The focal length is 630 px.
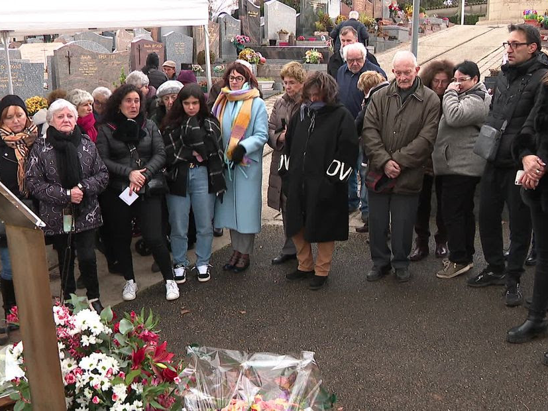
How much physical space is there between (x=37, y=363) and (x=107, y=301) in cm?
379

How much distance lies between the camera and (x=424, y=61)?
20.9m

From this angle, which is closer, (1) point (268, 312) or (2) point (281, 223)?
(1) point (268, 312)

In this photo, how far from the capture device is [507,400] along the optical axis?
11.9 ft

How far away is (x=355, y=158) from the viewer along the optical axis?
5123 mm

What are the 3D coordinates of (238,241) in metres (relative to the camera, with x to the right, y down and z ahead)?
(-0.32, 0.33, 5.79)

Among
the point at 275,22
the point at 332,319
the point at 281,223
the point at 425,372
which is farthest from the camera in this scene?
the point at 275,22

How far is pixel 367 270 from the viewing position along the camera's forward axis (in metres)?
5.75

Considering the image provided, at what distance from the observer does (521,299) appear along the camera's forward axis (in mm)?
4859

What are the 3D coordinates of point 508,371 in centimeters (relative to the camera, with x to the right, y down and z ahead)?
(146, 103, 395)

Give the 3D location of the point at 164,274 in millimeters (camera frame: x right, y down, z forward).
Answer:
(-925, 586, 5348)

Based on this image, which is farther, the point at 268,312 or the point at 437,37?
the point at 437,37

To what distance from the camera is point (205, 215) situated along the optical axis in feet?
18.5

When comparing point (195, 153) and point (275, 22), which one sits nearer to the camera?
point (195, 153)

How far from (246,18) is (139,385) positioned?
1987 cm

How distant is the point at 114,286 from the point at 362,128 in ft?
8.56

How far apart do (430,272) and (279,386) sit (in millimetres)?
3362

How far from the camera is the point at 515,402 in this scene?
3.62 meters

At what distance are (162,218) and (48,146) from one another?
1302 millimetres

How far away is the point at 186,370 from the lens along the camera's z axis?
8.65 feet

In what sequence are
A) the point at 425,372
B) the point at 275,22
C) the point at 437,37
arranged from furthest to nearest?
the point at 437,37, the point at 275,22, the point at 425,372

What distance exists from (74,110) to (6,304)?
5.17 ft

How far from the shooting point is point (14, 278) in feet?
4.84
